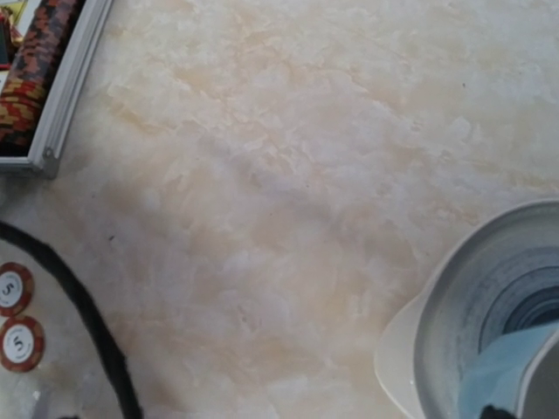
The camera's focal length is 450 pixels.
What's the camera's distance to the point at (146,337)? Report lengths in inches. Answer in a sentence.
The distance between the lens and the point at (146,337) is 10.7 in.
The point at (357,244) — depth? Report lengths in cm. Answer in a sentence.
In this image, the depth of the point at (357,244) is roughly 27.3 cm.
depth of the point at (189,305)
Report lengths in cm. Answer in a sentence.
The distance from the camera to the point at (189,305) is 27.4 cm.
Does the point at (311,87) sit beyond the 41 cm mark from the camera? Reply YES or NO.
NO
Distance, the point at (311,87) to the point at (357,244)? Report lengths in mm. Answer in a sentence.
Taking depth into account, the point at (311,87) and the point at (357,244) are 119 mm apart.
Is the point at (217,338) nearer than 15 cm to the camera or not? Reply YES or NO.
NO
